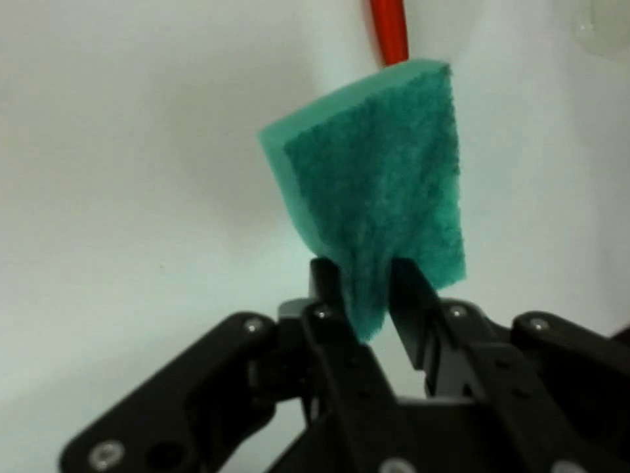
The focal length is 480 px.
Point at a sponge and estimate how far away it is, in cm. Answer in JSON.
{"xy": [376, 165], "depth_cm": 14.9}
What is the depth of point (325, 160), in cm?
14.4
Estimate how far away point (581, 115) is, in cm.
25.9
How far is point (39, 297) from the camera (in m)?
0.208
